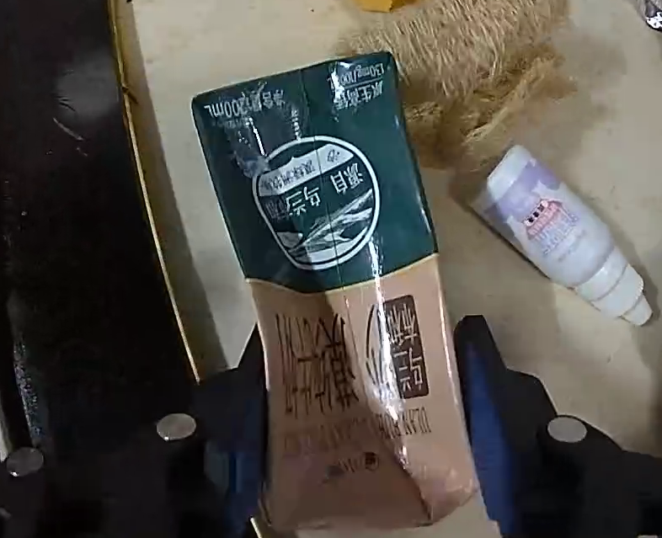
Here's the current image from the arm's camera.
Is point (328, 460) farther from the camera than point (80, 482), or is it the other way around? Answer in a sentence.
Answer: Point (328, 460) is more distant.
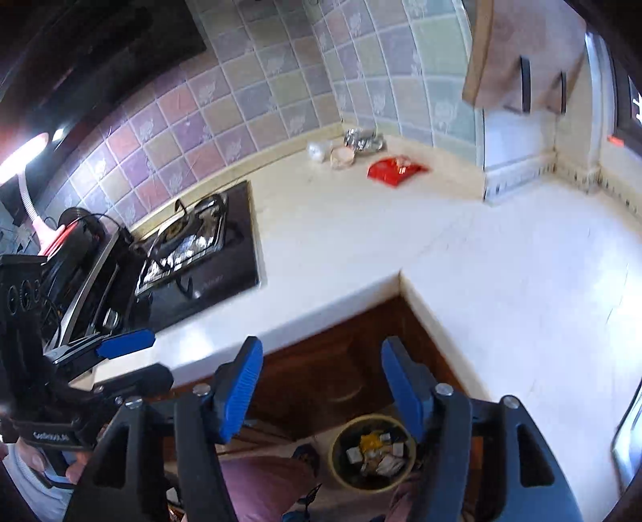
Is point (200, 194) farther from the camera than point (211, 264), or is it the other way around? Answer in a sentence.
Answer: Point (200, 194) is more distant.
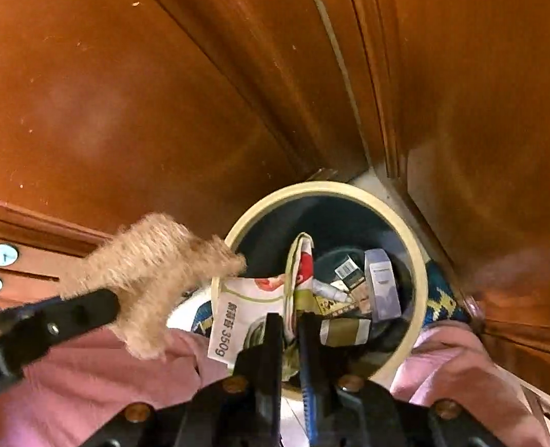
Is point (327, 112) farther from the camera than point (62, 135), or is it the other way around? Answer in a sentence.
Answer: Point (327, 112) is more distant.
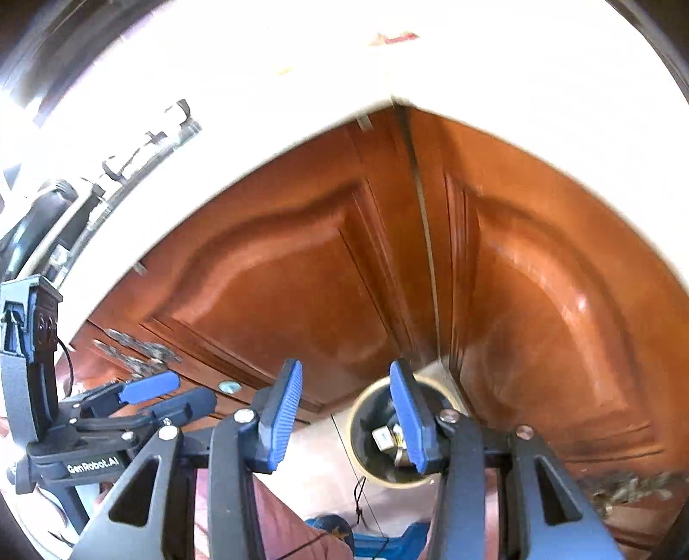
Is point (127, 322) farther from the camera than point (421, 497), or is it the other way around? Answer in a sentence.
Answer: Point (421, 497) is more distant.
